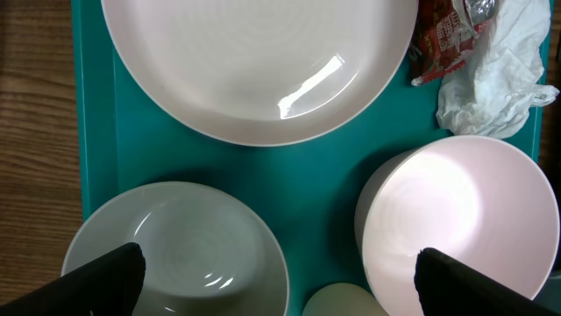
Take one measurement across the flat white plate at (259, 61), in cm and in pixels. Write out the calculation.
Actual span ~ 15.7 cm
Edge pixels: (130, 73), (394, 73)
Span in pixels = 394 - 130 = 264 px
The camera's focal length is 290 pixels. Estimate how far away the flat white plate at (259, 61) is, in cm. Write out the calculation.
Depth = focal length * actual span / span in pixels = 290 * 15.7 / 264 = 17.2 cm
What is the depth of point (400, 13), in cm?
17.6
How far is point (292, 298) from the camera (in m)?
0.204
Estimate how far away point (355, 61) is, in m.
0.188
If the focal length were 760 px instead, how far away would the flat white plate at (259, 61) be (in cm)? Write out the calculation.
Depth = focal length * actual span / span in pixels = 760 * 15.7 / 264 = 45.2 cm
